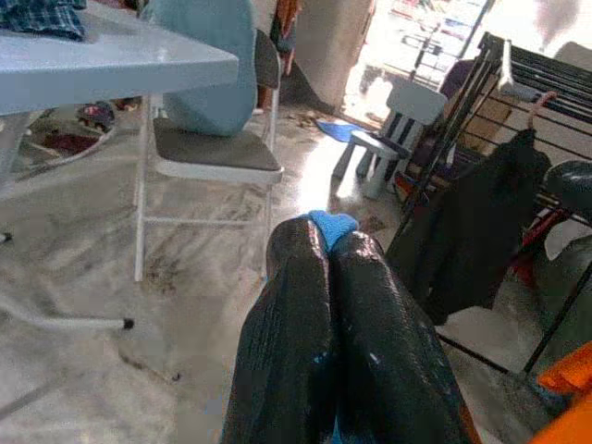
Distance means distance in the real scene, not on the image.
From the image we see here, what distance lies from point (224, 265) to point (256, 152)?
0.393 meters

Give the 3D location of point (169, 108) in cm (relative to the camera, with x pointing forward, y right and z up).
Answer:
(108.3, -36.9, 33.0)

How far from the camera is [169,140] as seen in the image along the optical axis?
1.026 meters

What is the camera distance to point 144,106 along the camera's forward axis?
1052 mm

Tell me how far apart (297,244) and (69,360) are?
968mm

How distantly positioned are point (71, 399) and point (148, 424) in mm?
167

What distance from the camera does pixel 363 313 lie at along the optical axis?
0.063 metres

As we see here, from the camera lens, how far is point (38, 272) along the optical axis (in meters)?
1.007

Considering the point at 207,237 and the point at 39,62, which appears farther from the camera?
the point at 207,237

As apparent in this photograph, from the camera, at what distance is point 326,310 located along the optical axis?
0.065m

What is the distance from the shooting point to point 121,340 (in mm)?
918

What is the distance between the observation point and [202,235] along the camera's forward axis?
1348mm

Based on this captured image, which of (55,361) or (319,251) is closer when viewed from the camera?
(319,251)

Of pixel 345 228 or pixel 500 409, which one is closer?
pixel 345 228

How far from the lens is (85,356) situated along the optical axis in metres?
0.860

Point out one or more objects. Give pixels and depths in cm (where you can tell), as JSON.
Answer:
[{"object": "dark metal clothes rack", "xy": [489, 43], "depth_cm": 113.5}, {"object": "black garment", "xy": [471, 222]}]

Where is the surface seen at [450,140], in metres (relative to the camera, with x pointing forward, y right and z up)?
(1.212, 0.495, 0.268)

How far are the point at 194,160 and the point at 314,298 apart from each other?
94.2cm
